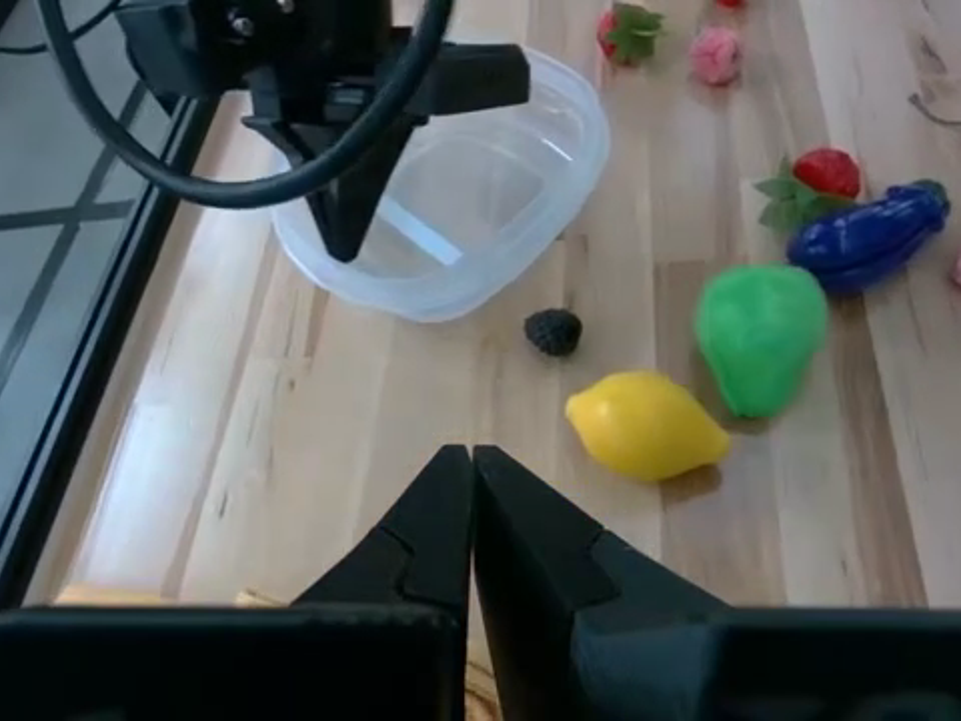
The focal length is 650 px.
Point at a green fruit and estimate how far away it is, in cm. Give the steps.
Location: (761, 311)
Edges: (761, 267), (761, 417)
Apparent span = 417 − 267 = 150 px
Real span ≈ 6.1 cm
Distance = focal length × real span / apparent span = 650 × 6.1 / 150 = 26.4 cm
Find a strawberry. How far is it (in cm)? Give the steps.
Location: (827, 171)
Edges: (794, 164), (860, 177)
Apparent span = √((860 − 794)² + (177 − 164)²) = 67 px
Real span ≈ 2.9 cm
Distance = focal length × real span / apparent span = 650 × 2.9 / 67 = 28.1 cm
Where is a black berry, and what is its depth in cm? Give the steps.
Location: (551, 327)
Edges: (525, 332), (581, 332)
Apparent span = 581 − 525 = 56 px
Real span ≈ 2.7 cm
Distance = focal length × real span / apparent span = 650 × 2.7 / 56 = 31.3 cm
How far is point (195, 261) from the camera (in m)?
0.440
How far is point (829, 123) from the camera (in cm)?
34.4
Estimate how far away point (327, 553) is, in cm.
30.8
